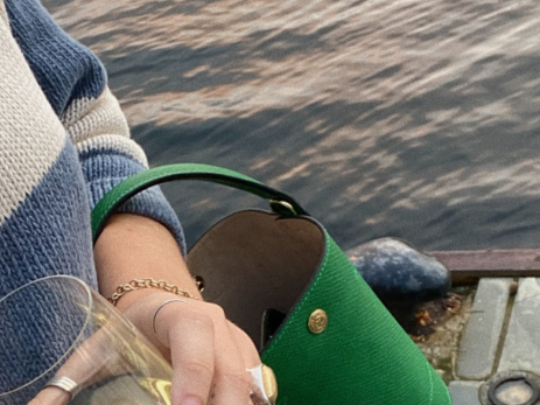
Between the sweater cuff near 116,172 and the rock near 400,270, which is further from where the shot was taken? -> The rock is the farther one.
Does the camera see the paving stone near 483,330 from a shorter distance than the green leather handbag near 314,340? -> no
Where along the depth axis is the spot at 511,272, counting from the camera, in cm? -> 216.1 cm, roughly.
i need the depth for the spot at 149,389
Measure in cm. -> It's 74.5 cm away.
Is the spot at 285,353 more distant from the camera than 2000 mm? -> no
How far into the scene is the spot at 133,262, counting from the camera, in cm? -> Close to 88.9 cm.
